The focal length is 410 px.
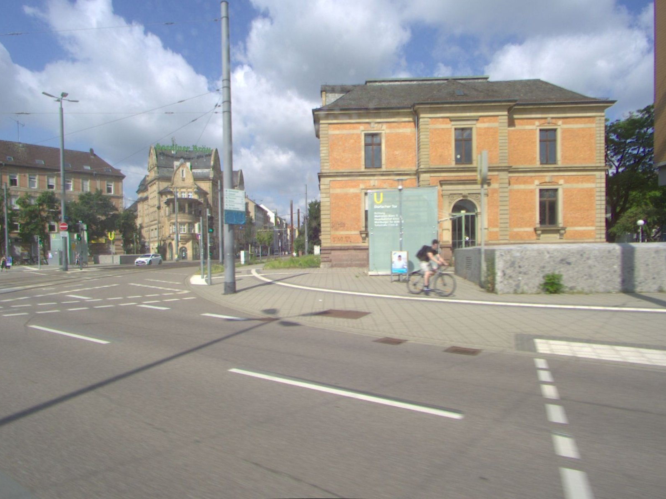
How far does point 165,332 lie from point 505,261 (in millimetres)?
9793

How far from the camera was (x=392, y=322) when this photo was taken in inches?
360

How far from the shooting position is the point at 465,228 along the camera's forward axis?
95.4 ft

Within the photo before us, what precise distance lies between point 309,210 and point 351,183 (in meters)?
44.2

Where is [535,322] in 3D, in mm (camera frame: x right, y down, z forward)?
(4213, 1478, 8698)

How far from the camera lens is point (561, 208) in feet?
97.0

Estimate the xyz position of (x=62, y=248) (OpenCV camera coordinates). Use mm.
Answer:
(-36072, -136, 53008)

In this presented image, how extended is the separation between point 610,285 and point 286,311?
9437 millimetres

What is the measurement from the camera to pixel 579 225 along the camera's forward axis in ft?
97.0

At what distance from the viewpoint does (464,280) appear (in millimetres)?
17398

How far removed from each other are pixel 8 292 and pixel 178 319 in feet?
32.1

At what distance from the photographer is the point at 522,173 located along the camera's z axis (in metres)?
29.5

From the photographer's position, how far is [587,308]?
32.8ft

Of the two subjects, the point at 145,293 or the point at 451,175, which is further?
the point at 451,175

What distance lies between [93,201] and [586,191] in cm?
6524

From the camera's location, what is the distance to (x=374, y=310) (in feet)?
35.1

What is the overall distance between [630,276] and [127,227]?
235 ft

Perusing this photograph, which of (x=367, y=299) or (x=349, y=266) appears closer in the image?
(x=367, y=299)

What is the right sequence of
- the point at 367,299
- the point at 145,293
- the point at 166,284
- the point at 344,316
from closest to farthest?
the point at 344,316
the point at 367,299
the point at 145,293
the point at 166,284

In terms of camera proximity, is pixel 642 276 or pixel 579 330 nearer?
pixel 579 330

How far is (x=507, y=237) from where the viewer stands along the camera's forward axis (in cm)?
2869

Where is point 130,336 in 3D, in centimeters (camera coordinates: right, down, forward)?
(-382, 158, 751)

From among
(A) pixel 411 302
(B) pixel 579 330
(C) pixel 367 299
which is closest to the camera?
(B) pixel 579 330
